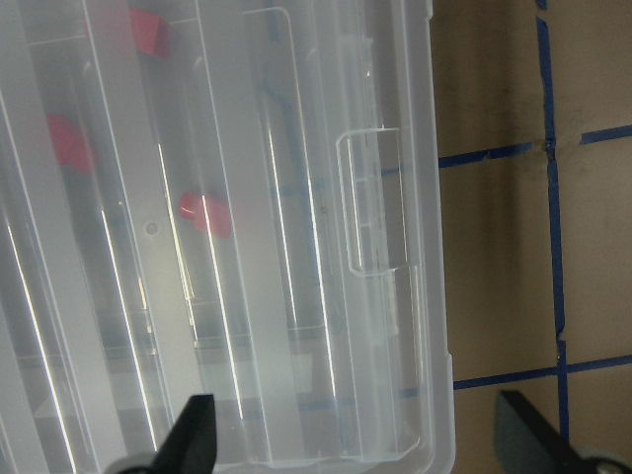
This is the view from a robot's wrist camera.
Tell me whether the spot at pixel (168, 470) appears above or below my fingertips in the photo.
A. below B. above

A

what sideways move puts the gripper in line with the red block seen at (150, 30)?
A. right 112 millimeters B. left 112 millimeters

B

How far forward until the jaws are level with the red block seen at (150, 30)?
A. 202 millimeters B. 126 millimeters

B

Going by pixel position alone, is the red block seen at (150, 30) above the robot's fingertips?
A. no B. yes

B

